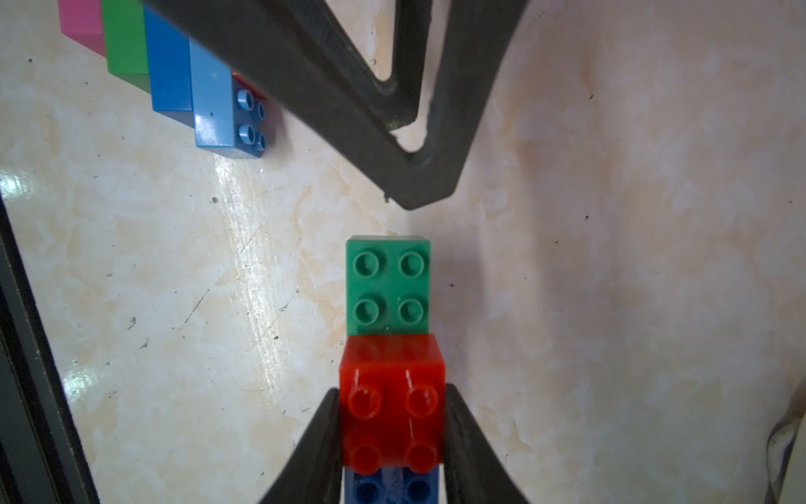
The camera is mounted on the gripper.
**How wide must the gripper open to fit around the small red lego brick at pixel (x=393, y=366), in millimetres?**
31 mm

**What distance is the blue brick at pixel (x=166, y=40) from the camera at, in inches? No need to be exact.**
5 in

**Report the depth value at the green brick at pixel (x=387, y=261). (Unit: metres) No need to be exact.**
0.10 m

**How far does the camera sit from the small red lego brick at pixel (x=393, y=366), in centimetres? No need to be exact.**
9 cm

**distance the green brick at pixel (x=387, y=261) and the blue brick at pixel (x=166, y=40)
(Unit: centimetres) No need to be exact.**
14 cm

